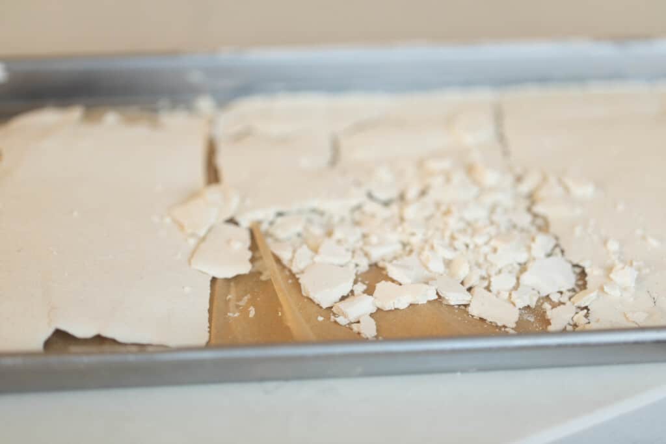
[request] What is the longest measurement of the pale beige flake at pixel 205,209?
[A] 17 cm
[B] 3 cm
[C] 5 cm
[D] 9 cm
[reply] B
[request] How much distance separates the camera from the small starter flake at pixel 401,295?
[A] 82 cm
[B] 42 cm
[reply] B
